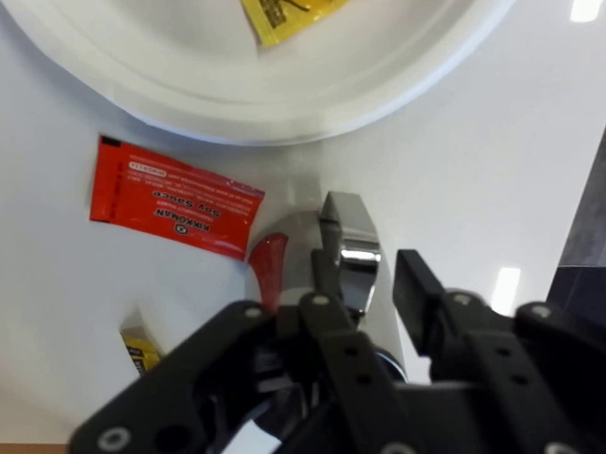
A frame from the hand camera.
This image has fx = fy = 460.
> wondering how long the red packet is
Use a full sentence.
The longest measurement of the red packet is around 8.3 cm.
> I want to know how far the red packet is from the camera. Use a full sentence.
From the viewpoint of this photo, the red packet is 24.1 cm away.
